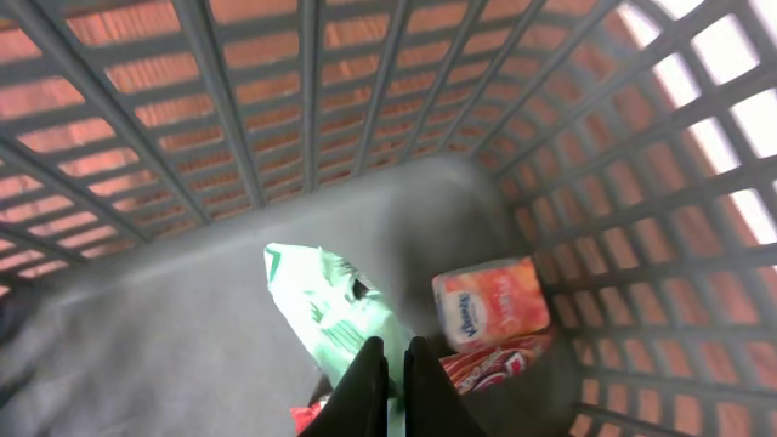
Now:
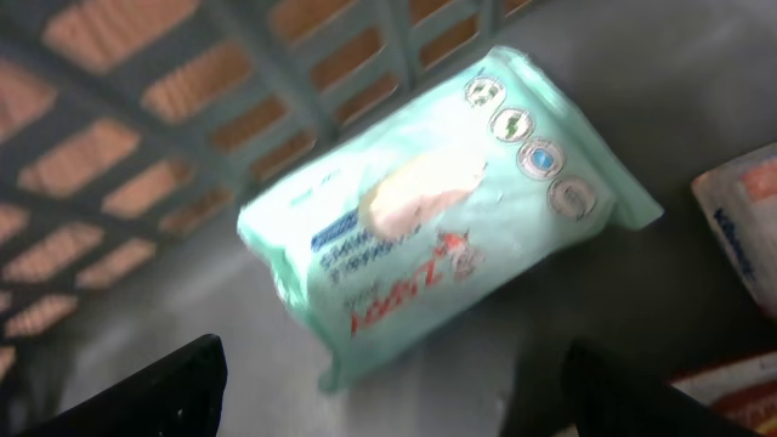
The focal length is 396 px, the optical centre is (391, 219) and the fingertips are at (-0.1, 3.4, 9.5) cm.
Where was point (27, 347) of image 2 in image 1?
[15, 287]
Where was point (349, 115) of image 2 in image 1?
[269, 185]
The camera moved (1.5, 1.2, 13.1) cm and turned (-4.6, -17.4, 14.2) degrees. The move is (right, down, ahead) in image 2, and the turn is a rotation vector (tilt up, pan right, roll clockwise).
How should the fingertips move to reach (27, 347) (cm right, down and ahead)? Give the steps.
Same point in image 1: (15, 287)
Lens distortion: small
With the camera's turn undone = (15, 287) rotated by (4.6, 17.4, -14.2) degrees = (217, 304)
Parallax in x = 217 - 27 = 190 px
Pixels from centre = 217 - 391 = -174 px
Depth = (focal length · move right - pixels from centre · move ahead) / parallax = (396 · 1.5 - (-174) · 13.1) / 190 = (594 - (-2279.4)) / 190 = 2873.4 / 190 = 15.1 cm
Right of the camera ≈ -14.1 cm
Down from the camera ≈ 5.0 cm
Offset = (right, down, depth) - fingertips = (-14.1, 5.0, 15.1) - (-0.1, 3.4, 9.5) = (-14.0, 1.6, 5.6) cm
Is that point where the fingertips would close? no
